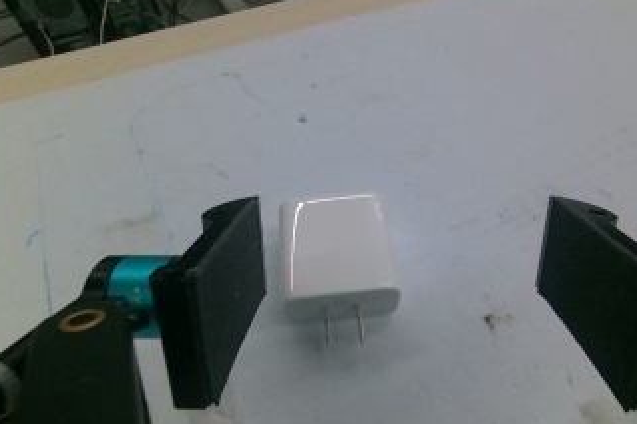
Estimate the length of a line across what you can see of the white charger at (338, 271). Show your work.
Actual span ≈ 5.3 cm
Edge pixels: (332, 197), (343, 318)
Span in pixels = √((343 − 332)² + (318 − 197)²) = 121 px
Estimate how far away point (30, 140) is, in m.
0.25
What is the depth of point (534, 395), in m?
0.17
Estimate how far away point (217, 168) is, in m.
0.24
